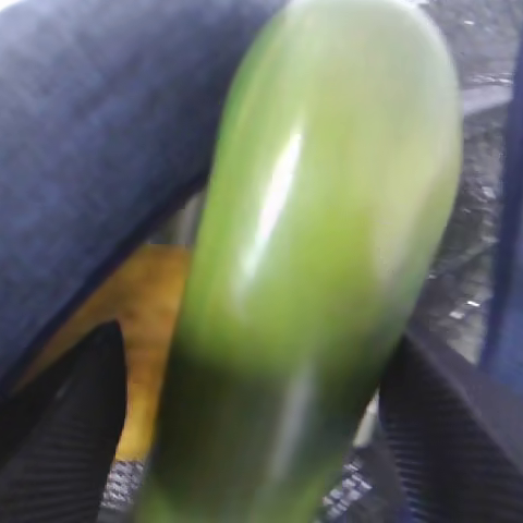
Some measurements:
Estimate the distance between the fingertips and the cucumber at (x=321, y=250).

Close to 0.049 m.

